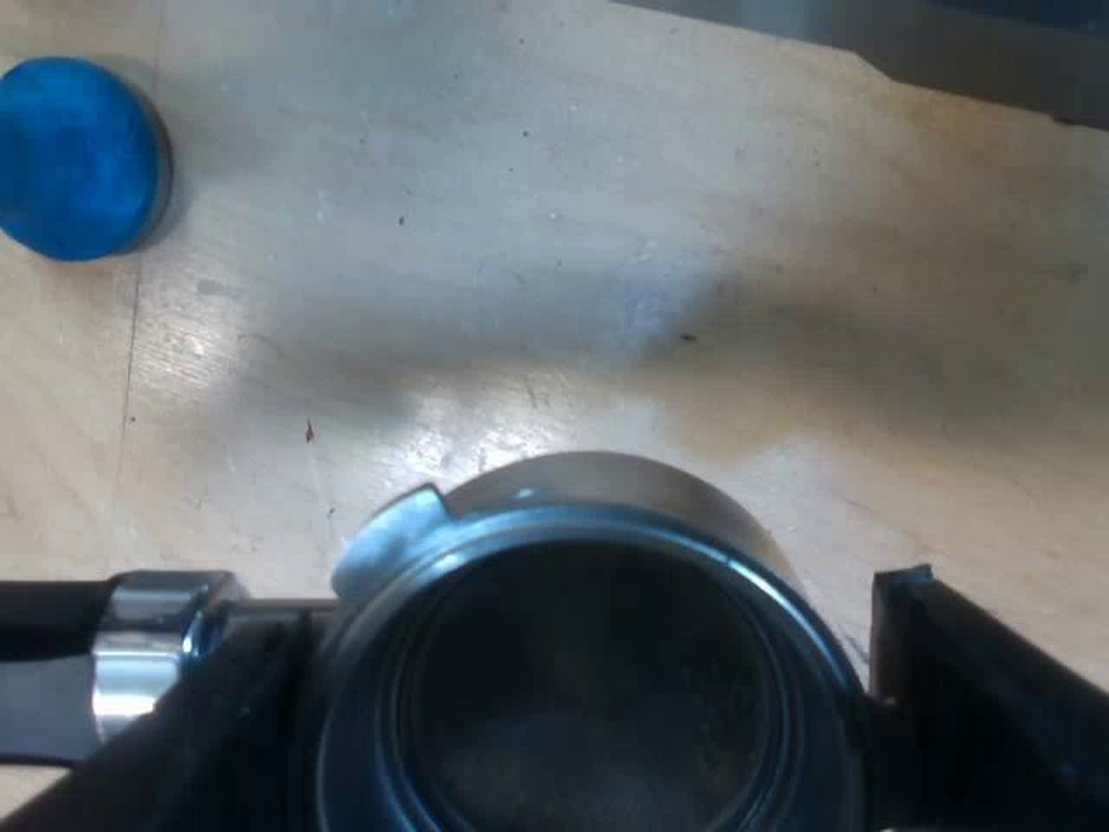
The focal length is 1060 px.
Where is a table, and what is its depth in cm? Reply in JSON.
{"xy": [572, 260], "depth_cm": 25.4}
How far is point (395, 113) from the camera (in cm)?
25.7
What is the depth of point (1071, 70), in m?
0.195
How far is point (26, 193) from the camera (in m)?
0.244
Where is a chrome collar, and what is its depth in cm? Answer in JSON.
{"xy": [148, 650], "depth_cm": 12.9}
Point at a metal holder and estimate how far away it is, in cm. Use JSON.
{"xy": [581, 520], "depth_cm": 10.0}
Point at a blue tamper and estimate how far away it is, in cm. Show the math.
Pixel: (78, 156)
Endpoints: (86, 61), (86, 260)
Size in the image = 260 - 61 = 199 px
Real size ≈ 4.8 cm
Distance = focal length * real size / size in the image = 1060 * 4.8 / 199 = 25.6 cm
